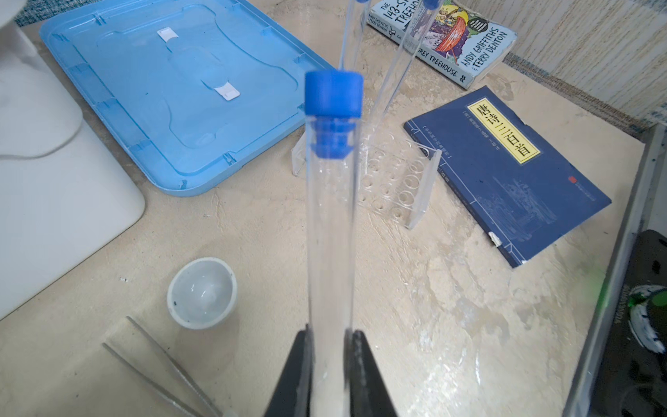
I'd like the distance from the camera to the point at x=86, y=386.
(A) 18.5 cm
(B) 3.9 cm
(C) 8.5 cm
(A) 18.5 cm

Can you tell how far the point at x=168, y=392 is from the camera?
(A) 18.8 cm
(B) 12.7 cm
(A) 18.8 cm

Next, the distance between the point at x=58, y=195 and the point at x=86, y=386.
(A) 12.4 cm
(B) 6.4 cm
(A) 12.4 cm

